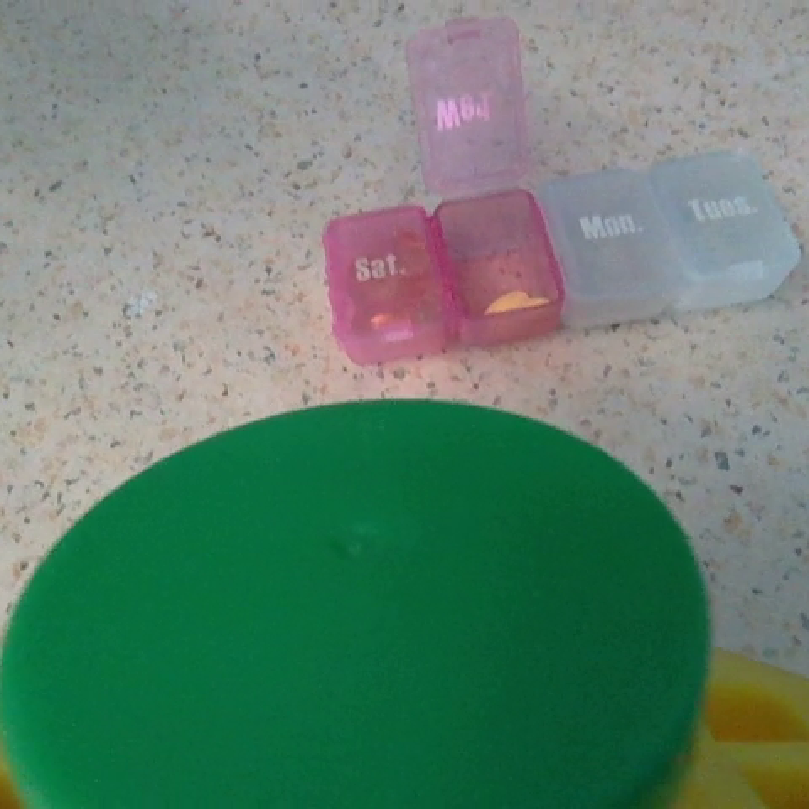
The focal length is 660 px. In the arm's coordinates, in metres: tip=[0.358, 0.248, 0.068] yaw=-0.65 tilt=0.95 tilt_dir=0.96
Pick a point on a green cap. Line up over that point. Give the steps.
Green cap: at (366, 605)
Where the gripper would land: (410, 656)
Error right in the picture ≈ -0.002 m
Error up in the picture ≈ -0.001 m
Picture right, in the arm's axes = (cos(yaw), sin(yaw)) = (cos(-0.65), sin(-0.65)) = (0.796, -0.605)
Picture up, in the arm's axes = (-sin(yaw), cos(yaw)) = (0.605, 0.796)
Move = error right · picture right + error up · picture up = -0.002 · (0.796, -0.605) + (-0.001) · (0.605, 0.796) = (-0.002, 0.000) m
New position = tip + move = (0.358, 0.248) + (-0.002, 0.000) = (0.356, 0.248) m
Length of the move = √((-0.002)² + 0.000²) = 0.002 m
Lined up before moving (within 0.02 m)? 0.002 < 0.02, so yes
